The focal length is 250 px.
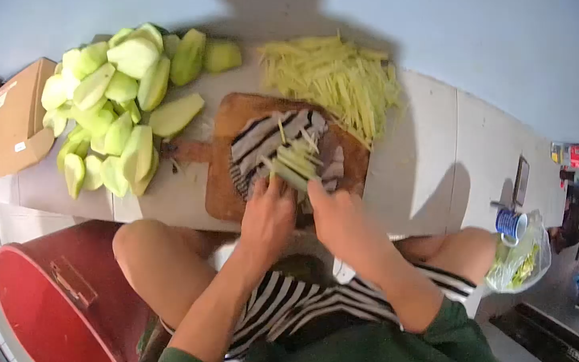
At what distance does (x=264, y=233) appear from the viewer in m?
0.319

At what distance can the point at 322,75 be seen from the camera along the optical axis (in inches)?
16.33

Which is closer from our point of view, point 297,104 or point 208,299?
point 208,299

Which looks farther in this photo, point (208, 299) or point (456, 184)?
point (456, 184)

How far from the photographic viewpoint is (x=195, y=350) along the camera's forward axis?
9.33 inches

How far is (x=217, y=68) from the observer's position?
417 mm

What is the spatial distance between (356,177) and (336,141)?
8.0 centimetres

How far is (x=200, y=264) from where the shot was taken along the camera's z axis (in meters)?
0.403

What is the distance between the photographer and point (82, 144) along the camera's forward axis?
0.375m

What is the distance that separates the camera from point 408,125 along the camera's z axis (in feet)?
1.617

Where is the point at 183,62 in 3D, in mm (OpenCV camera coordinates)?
(-190, -216, 376)

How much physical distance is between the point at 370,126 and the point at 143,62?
0.422 m

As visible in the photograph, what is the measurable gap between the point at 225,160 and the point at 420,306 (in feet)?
1.311

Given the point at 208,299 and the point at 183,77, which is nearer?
the point at 208,299

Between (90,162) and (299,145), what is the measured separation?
424mm

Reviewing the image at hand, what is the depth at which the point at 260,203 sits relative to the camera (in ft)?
1.076

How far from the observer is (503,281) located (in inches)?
24.03

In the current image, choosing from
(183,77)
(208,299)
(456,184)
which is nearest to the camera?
(208,299)

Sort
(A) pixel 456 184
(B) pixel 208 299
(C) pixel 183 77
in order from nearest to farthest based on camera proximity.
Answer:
(B) pixel 208 299 → (C) pixel 183 77 → (A) pixel 456 184

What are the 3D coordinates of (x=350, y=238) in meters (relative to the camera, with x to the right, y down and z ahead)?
(0.075, 0.070, 0.287)

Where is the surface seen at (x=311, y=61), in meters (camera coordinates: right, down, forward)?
(0.040, -0.220, 0.413)

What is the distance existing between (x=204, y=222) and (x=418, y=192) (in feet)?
1.546

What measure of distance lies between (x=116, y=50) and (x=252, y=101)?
0.281 meters
